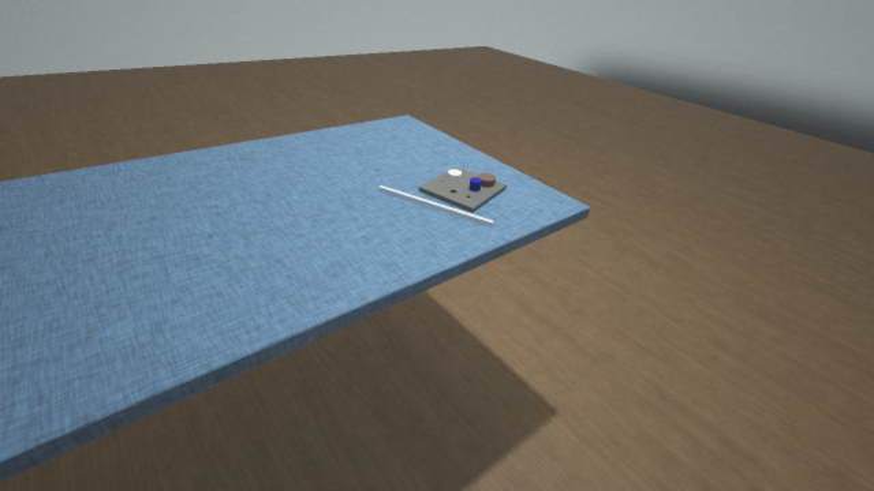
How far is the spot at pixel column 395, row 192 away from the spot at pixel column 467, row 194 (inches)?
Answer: 6.2
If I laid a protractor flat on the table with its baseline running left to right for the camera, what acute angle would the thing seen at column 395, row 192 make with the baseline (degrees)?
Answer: 27
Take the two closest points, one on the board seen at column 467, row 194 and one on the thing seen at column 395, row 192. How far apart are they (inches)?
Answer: 0.8
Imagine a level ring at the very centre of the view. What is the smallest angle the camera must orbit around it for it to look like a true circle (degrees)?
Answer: 56
